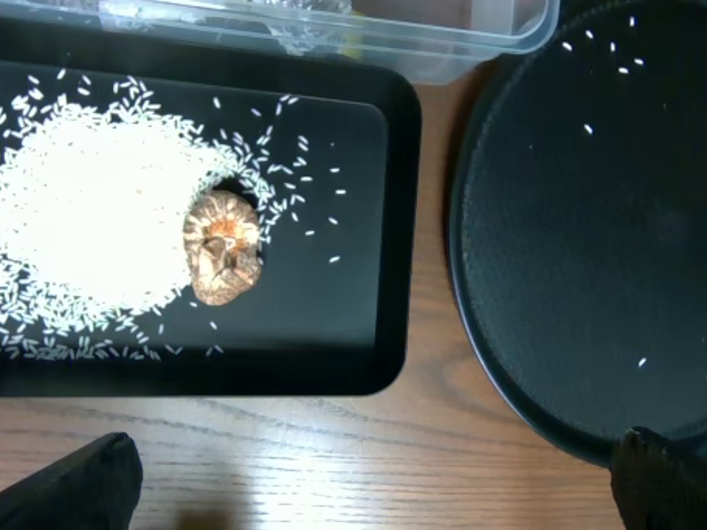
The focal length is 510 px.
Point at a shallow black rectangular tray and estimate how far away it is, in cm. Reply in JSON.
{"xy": [313, 330], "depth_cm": 32.3}
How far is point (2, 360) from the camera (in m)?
0.284
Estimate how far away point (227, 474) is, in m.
0.319
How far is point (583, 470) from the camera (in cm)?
37.6
